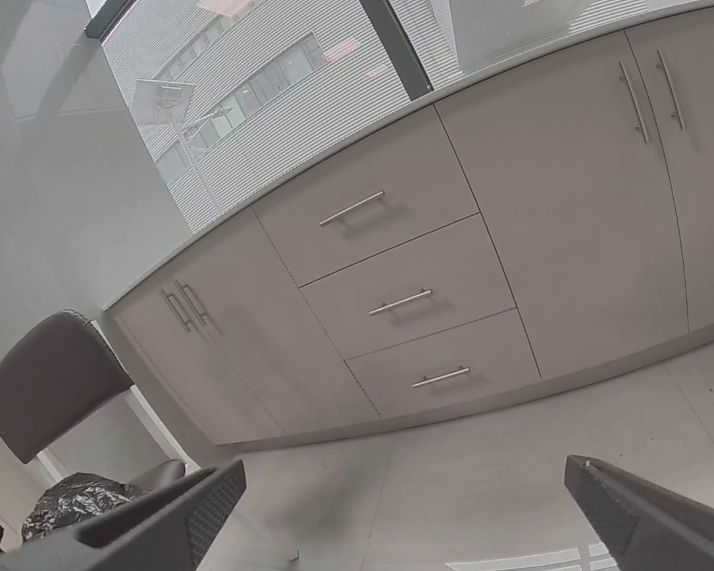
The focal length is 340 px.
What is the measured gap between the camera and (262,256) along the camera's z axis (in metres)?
0.802

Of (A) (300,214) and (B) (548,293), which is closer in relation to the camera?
(B) (548,293)

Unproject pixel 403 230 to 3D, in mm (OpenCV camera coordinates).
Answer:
(91, -110, 674)

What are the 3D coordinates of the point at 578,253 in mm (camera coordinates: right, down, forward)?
(431, -65, 581)

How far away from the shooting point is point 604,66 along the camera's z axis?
1.406 feet

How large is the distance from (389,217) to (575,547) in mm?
737

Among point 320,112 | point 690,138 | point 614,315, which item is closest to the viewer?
point 690,138

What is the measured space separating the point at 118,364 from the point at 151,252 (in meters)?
0.895

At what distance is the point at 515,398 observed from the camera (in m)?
0.837

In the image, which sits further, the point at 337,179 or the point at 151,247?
the point at 151,247

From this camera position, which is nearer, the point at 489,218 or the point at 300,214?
the point at 489,218

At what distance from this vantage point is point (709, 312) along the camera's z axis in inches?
20.54

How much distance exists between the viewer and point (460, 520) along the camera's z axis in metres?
0.637

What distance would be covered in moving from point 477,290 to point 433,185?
0.235 m

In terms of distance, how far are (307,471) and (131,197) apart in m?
1.290

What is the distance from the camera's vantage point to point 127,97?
52.61 inches

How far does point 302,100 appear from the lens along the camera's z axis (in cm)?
113.4

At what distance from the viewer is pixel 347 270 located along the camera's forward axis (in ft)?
2.460

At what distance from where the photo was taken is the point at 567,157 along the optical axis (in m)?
0.517

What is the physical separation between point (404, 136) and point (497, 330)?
45.1 cm

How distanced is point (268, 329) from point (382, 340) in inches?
12.23

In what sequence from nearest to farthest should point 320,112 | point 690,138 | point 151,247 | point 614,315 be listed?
point 690,138 < point 614,315 < point 320,112 < point 151,247

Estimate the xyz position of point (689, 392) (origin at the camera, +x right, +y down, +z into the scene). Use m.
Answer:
(0.758, 0.246, 0.540)
